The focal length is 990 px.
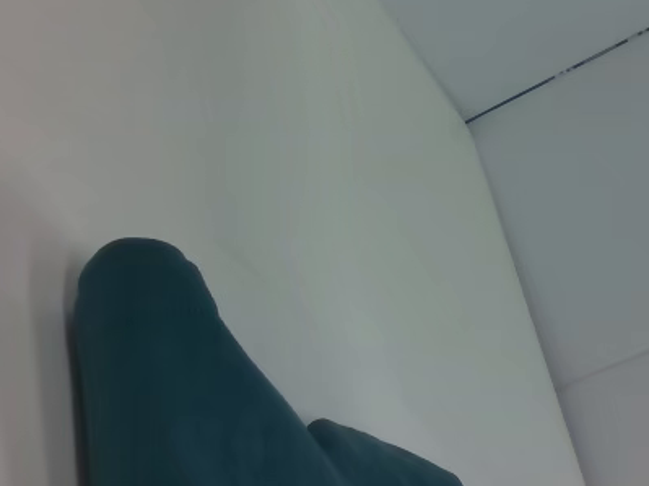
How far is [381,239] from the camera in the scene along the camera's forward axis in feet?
2.264

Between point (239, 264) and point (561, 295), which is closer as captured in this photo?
point (239, 264)

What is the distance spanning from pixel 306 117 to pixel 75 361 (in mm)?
362

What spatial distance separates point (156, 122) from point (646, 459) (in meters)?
0.649

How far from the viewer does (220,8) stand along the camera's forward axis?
59.6 cm

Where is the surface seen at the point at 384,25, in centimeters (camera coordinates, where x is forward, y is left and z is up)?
(103.7, -6.3, 23.0)

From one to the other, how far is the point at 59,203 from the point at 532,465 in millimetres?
546

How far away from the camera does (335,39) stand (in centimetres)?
82.4

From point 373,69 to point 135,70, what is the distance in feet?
1.552

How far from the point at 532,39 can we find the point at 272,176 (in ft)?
2.153

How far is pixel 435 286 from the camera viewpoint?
76.5cm

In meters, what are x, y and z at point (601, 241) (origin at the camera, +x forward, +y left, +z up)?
(1.045, -0.294, 0.002)

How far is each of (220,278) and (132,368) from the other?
0.134 m

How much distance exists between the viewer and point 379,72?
91.6cm

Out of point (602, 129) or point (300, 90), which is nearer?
point (300, 90)

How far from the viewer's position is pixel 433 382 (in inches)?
25.78

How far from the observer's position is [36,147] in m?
0.355

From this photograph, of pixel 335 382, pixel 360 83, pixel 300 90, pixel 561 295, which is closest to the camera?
pixel 335 382

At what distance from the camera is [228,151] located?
511 millimetres

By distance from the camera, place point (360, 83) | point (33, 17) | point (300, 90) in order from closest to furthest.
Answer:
point (33, 17), point (300, 90), point (360, 83)

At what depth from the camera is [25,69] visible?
371 mm

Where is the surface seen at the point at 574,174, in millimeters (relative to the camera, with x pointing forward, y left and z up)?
(1102, -281, 77)
